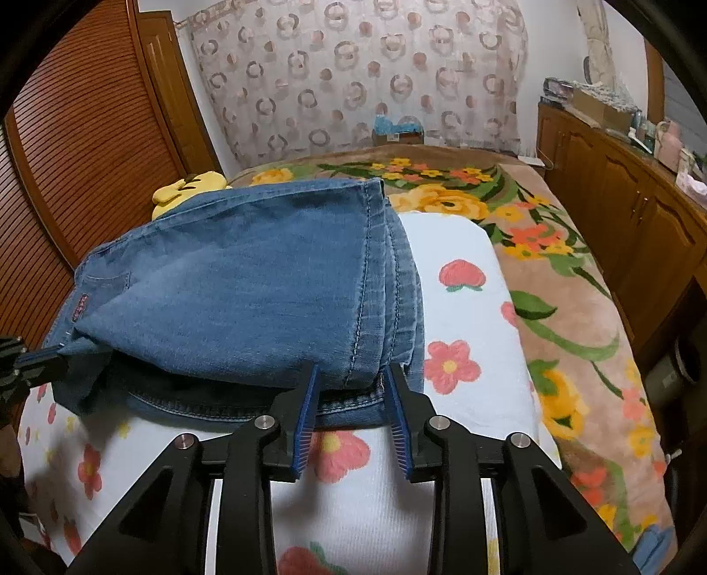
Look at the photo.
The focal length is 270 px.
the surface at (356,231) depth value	20 centimeters
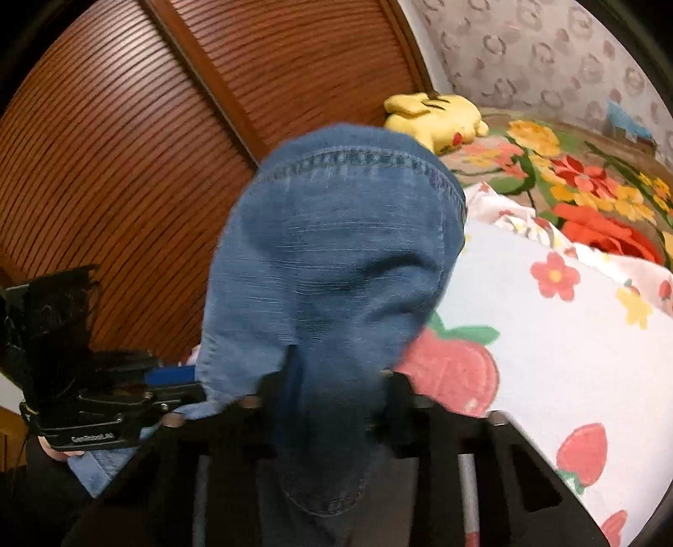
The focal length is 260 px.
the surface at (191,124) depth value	40 centimeters
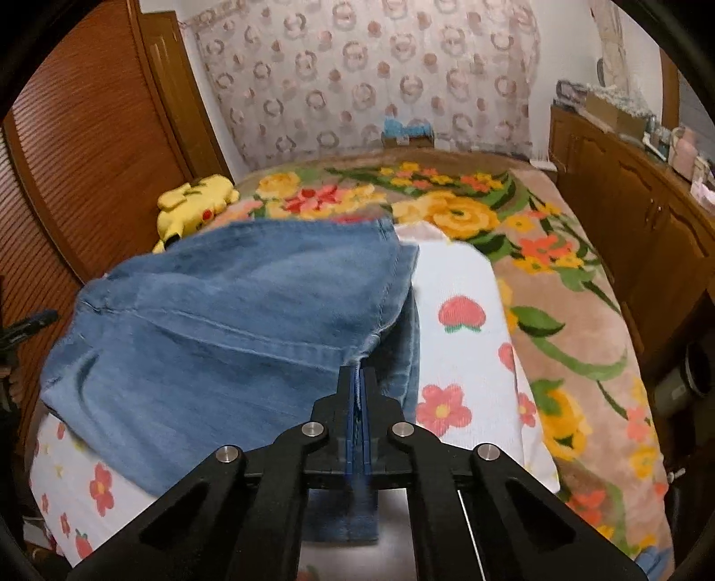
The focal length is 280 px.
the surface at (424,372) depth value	16 centimeters
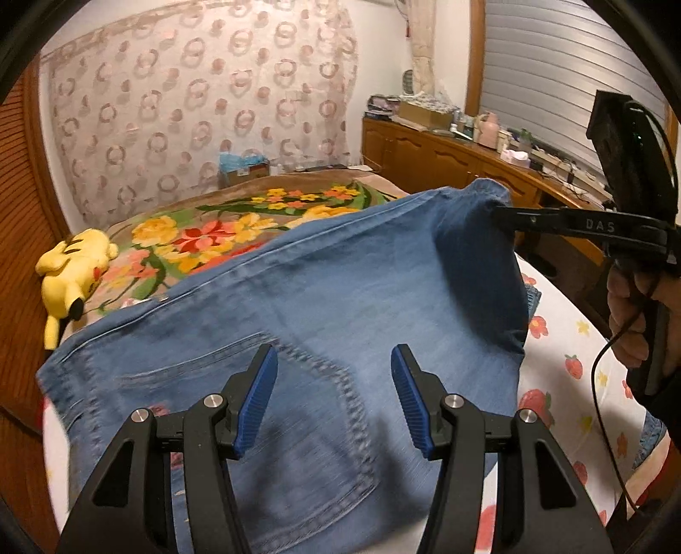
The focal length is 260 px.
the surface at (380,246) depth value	27 centimeters
